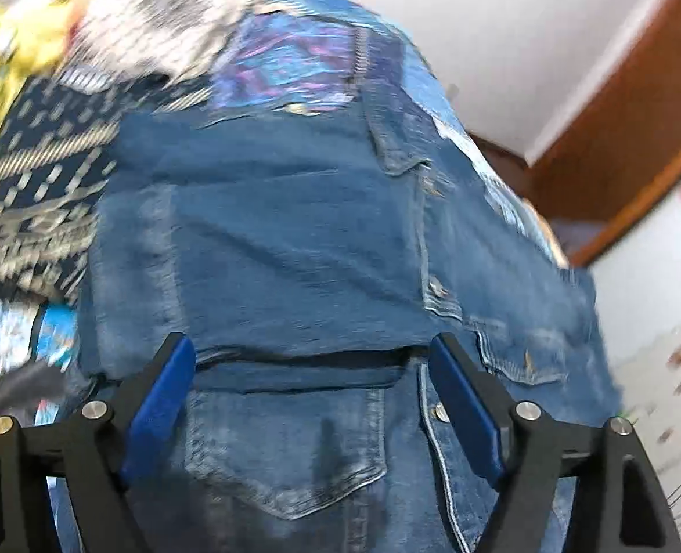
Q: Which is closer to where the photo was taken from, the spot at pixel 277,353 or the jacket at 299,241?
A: spot at pixel 277,353
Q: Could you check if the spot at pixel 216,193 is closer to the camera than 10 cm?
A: Nope
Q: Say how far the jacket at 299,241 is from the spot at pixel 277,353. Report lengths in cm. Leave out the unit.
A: 7.4
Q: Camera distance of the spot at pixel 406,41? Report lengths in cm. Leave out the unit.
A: 64.2
